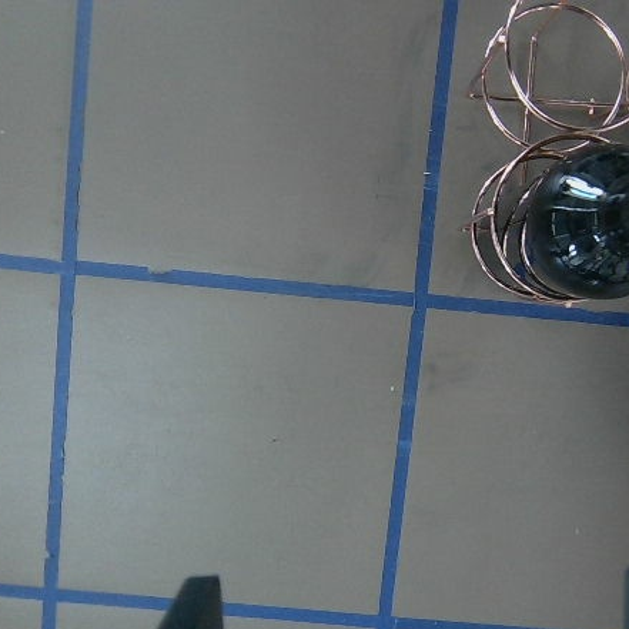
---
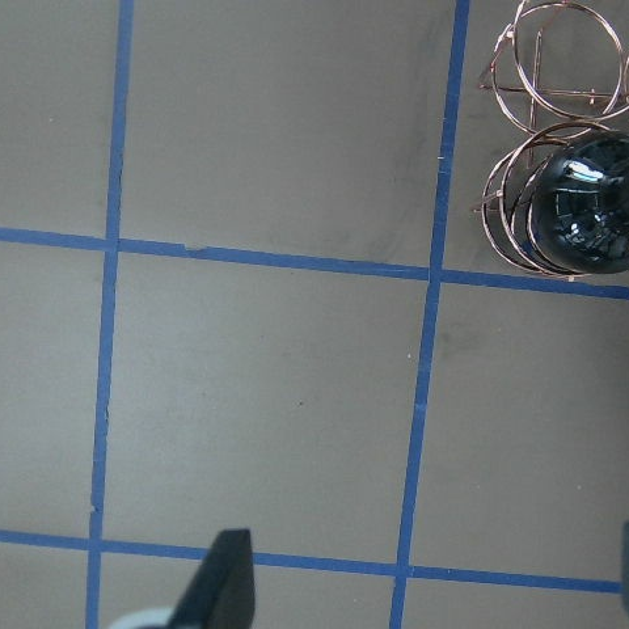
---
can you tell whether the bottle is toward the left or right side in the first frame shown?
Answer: right
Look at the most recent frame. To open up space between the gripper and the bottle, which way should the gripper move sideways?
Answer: left
